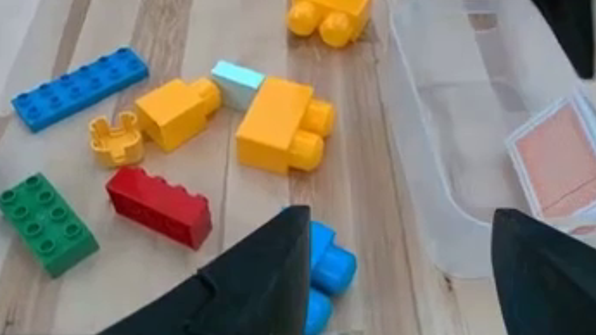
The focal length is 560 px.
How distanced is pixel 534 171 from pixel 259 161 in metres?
0.199

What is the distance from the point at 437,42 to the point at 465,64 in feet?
0.115

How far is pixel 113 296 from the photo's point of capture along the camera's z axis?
0.357 metres

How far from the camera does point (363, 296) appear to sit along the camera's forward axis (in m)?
0.360

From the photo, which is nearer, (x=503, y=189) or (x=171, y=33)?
(x=503, y=189)

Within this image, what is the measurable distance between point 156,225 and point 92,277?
1.89 inches

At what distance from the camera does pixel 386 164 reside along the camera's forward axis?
42.1 cm

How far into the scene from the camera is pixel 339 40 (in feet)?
1.596

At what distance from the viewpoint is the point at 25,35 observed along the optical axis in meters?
0.492

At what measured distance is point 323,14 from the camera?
489mm

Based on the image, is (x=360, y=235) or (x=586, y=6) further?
(x=360, y=235)

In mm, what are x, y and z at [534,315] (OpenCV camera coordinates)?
(37, 23, 85)

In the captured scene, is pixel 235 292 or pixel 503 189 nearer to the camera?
pixel 235 292

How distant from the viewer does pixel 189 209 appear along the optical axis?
1.183ft

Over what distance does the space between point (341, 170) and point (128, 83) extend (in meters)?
0.185

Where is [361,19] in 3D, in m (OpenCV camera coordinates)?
(0.057, -0.131, 0.489)

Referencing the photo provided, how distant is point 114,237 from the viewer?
0.381 metres

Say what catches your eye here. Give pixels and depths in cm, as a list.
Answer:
- pink-backed card (570, 159): 36.9 cm
